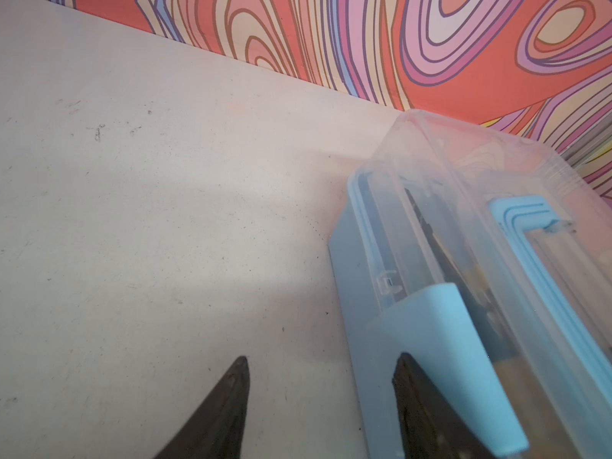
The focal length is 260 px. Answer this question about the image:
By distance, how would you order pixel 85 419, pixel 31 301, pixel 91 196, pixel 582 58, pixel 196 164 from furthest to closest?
pixel 582 58
pixel 196 164
pixel 91 196
pixel 31 301
pixel 85 419

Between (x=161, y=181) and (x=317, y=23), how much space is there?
335 millimetres

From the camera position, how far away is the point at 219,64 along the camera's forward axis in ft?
1.192

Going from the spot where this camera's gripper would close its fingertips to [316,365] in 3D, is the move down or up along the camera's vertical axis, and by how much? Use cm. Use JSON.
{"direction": "down", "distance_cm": 3.7}

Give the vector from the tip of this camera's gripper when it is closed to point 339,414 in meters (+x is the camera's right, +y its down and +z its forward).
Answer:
(0.016, 0.060, 0.069)

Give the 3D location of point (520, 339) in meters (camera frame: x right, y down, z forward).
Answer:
(0.079, 0.038, 0.090)

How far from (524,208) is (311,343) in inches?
5.86

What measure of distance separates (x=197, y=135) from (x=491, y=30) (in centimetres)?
48.6

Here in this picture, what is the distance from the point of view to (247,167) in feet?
0.871

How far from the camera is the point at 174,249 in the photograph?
0.197 meters

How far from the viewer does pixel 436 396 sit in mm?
71

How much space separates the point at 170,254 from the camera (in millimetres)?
194

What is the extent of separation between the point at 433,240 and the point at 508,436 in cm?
7.4

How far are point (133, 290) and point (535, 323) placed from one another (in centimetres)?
21.2

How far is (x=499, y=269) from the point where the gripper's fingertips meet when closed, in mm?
80

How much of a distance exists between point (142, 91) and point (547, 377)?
379 mm

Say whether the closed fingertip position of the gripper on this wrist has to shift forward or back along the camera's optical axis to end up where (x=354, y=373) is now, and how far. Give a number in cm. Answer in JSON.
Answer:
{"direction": "forward", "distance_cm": 8.0}

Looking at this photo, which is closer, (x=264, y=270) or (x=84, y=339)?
(x=84, y=339)

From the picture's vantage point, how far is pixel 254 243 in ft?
0.714

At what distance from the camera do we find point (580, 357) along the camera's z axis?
0.258 ft

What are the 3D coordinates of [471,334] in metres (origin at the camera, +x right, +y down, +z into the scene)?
(0.057, 0.034, 0.086)

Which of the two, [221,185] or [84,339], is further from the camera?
[221,185]

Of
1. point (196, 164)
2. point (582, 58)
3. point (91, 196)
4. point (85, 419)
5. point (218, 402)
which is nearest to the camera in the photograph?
point (218, 402)

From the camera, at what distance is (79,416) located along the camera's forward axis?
136 mm

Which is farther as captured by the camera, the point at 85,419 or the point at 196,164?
the point at 196,164

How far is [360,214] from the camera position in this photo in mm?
165

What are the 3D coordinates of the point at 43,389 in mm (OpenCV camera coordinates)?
(-131, 75, 138)
